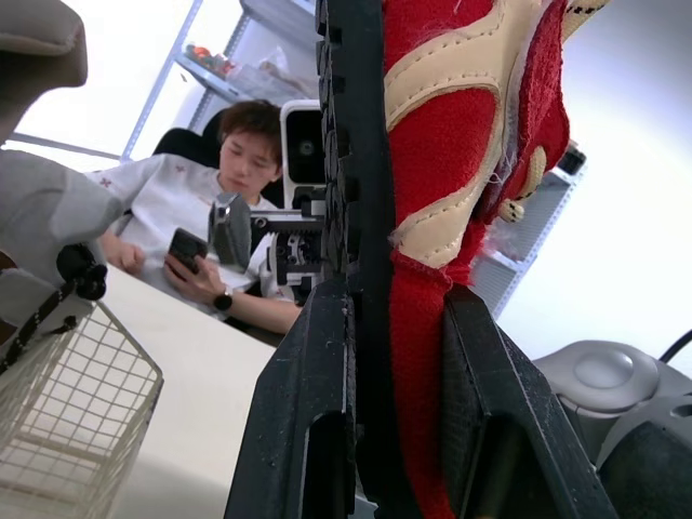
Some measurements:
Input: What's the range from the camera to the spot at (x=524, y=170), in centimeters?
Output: 9.3cm
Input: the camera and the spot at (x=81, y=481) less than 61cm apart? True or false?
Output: True
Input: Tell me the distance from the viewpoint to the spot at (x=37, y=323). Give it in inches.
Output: 7.6in
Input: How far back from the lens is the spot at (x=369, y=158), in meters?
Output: 0.087m
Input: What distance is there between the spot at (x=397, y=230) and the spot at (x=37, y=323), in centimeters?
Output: 19.3cm
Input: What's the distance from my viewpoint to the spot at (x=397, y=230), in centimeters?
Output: 8.0cm
